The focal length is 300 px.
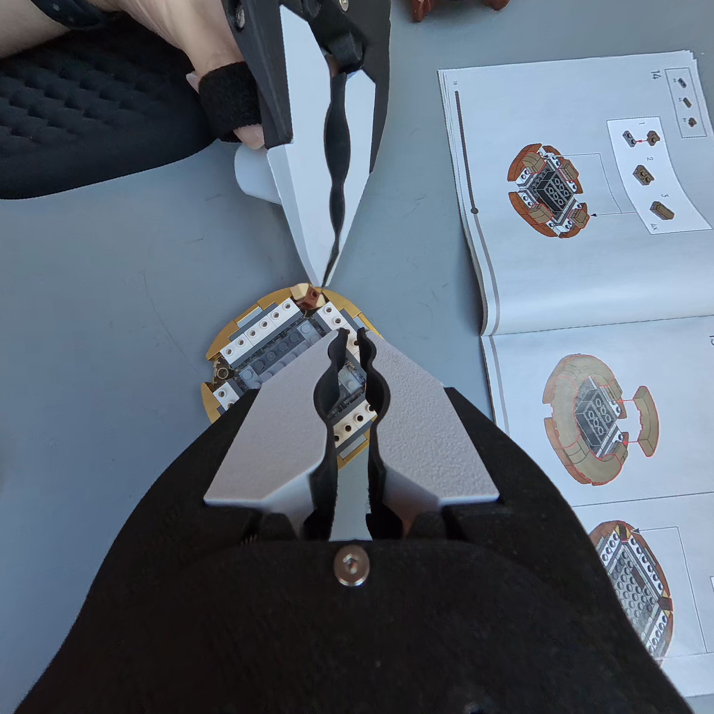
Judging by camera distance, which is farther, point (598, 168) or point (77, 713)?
point (598, 168)

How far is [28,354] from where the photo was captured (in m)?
0.179

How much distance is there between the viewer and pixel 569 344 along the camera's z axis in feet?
0.594

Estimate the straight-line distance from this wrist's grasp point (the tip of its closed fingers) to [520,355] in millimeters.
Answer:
104

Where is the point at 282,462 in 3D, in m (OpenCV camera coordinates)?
(-0.018, 0.025, 0.072)

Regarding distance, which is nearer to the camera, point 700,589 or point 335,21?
point 335,21

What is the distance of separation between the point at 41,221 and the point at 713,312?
421mm

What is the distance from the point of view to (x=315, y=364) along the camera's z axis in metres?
0.106

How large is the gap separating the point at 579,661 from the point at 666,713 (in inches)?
0.48

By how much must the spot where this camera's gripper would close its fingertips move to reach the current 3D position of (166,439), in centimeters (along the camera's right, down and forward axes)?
(-10.8, 6.1, 2.0)

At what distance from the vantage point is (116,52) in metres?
0.189

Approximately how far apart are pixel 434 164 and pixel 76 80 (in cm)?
23.1

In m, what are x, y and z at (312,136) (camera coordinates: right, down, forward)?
(-0.019, -0.093, 0.126)

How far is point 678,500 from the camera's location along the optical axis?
0.168m

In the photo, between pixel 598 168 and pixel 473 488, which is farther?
pixel 598 168

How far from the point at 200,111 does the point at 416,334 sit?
0.639ft

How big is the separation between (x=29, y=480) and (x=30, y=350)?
7.5cm

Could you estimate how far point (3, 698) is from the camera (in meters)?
0.153

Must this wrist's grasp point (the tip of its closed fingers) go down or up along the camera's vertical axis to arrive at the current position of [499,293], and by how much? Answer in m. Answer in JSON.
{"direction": "up", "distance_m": 0.023}

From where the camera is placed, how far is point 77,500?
168mm

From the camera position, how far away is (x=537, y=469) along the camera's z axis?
0.070 meters

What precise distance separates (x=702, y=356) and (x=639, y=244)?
0.077m

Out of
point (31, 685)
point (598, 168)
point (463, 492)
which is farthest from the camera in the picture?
point (598, 168)

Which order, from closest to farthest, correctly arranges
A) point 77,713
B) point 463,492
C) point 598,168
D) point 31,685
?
point 77,713, point 463,492, point 31,685, point 598,168

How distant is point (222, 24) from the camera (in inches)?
5.09

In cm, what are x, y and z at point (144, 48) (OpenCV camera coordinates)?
(-13.4, -19.5, 18.9)

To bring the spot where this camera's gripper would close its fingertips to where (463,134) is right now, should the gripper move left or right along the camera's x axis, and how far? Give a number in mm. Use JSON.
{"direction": "right", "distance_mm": 74}
